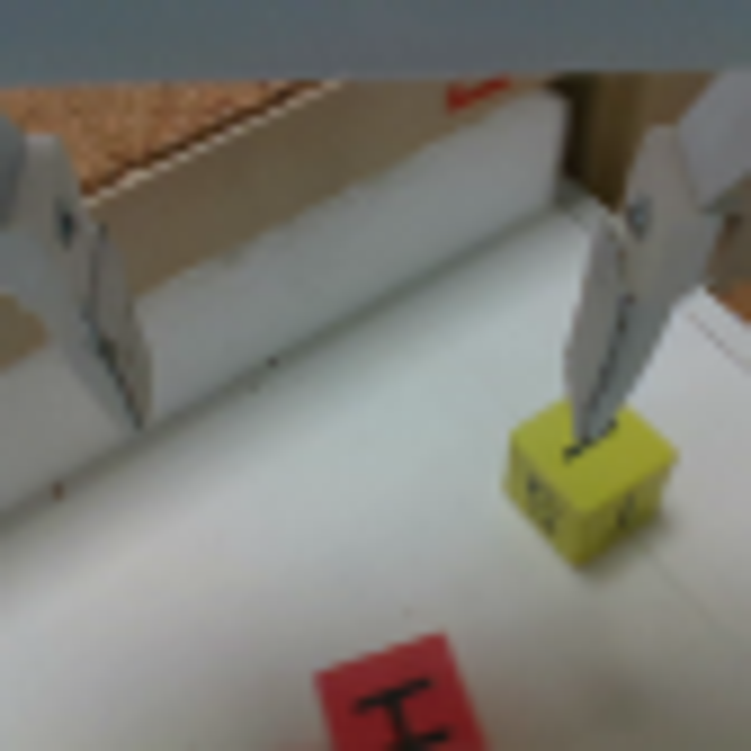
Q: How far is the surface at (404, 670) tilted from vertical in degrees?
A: 88
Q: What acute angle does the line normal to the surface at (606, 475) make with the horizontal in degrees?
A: 88
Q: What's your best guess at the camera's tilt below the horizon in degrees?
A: 55
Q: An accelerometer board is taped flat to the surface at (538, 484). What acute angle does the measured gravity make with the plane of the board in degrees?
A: 1
